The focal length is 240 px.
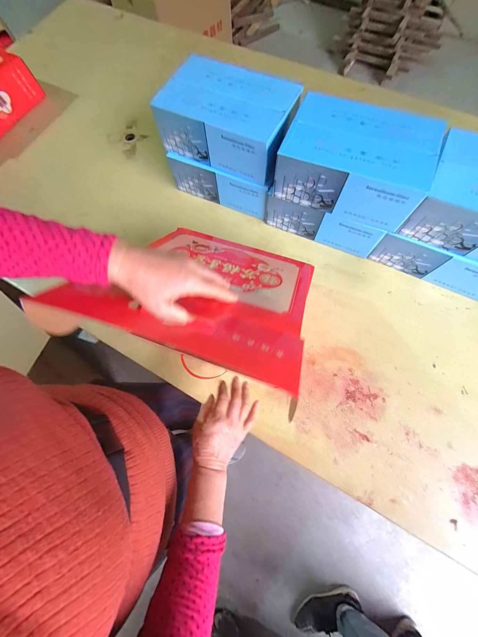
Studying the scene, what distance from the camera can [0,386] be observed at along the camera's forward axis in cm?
21.6

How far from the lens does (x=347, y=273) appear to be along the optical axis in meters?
0.652

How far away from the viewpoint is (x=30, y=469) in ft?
0.621

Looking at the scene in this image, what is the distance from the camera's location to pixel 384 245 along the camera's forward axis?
595 mm

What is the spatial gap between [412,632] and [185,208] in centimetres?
170.8

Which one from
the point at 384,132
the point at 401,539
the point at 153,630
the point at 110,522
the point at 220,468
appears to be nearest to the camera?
the point at 110,522

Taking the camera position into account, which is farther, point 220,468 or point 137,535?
point 220,468

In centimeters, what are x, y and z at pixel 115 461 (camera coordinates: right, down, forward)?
(-14.3, 16.6, 28.1)

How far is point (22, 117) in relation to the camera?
84.7 cm

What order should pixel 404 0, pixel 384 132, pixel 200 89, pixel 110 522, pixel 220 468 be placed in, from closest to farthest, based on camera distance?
pixel 110 522 → pixel 220 468 → pixel 384 132 → pixel 200 89 → pixel 404 0

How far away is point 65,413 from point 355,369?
563mm

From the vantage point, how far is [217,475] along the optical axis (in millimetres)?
376

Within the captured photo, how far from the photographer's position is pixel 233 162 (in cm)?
58.5

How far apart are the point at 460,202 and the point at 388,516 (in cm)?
62.7

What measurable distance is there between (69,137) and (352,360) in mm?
1159

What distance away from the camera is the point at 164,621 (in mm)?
258

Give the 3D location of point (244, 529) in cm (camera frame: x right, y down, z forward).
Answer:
(2.2, 91.4, 105.0)

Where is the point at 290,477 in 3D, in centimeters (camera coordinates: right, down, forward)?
(23.4, 72.6, 110.7)

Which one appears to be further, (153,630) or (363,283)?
(363,283)

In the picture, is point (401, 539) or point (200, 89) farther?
point (401, 539)

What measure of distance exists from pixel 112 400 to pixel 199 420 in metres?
0.143

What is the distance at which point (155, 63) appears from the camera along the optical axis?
0.884m

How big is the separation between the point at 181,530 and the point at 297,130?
28.54 inches
